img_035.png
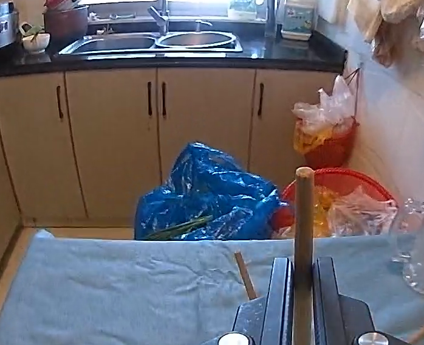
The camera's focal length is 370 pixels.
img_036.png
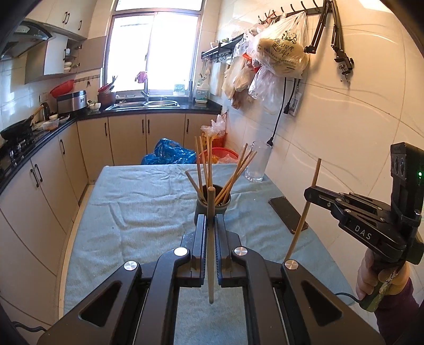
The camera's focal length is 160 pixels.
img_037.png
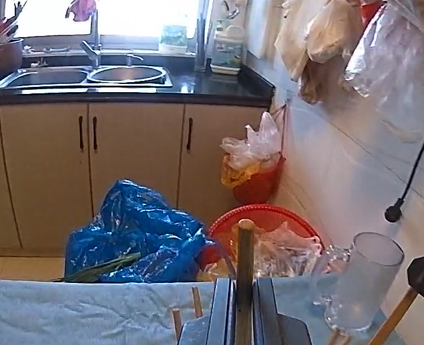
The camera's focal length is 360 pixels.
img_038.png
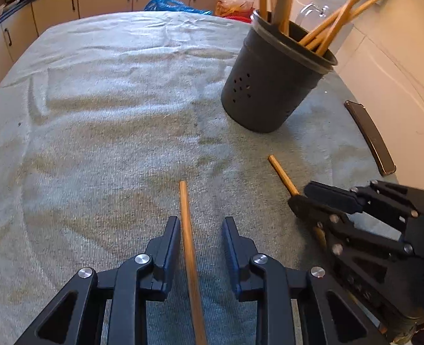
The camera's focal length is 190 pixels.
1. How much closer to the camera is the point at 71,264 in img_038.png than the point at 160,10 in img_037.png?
164.6 centimeters.
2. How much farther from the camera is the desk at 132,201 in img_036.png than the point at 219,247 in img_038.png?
32.4 centimeters.
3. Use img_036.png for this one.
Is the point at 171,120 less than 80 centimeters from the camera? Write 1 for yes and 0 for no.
0
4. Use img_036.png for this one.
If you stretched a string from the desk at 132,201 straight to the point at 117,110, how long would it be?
116.6 centimeters.
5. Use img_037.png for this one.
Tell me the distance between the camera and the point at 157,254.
70.9 centimeters.
